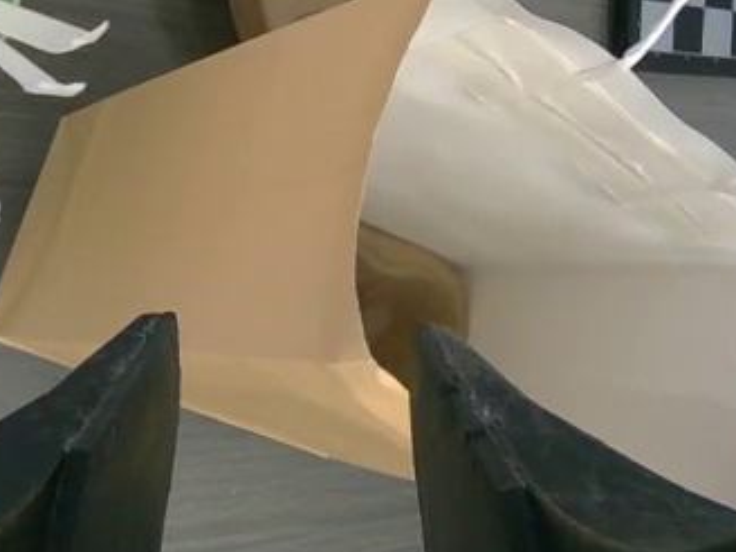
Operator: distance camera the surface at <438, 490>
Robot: 0.114 metres.
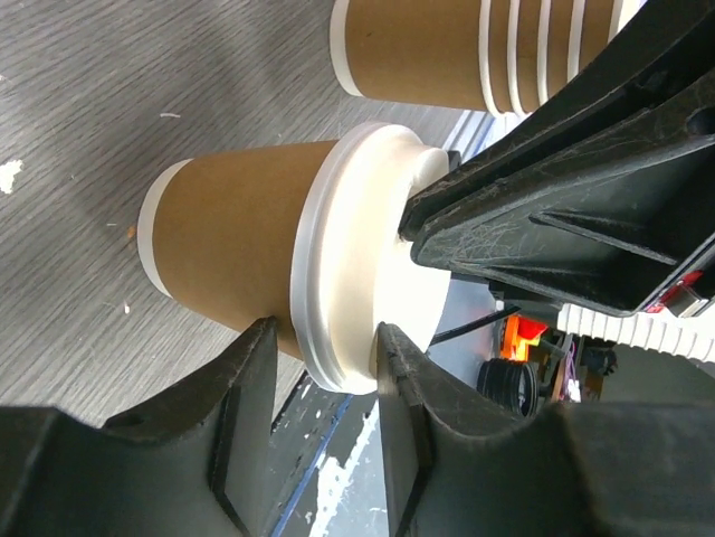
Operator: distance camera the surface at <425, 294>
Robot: 0.173 metres.
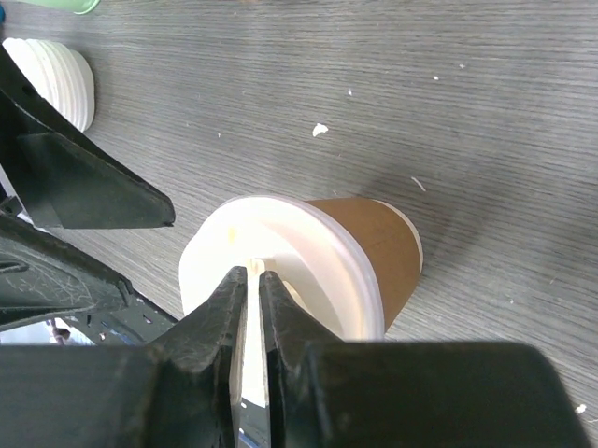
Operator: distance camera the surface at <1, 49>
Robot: 0.158 metres.
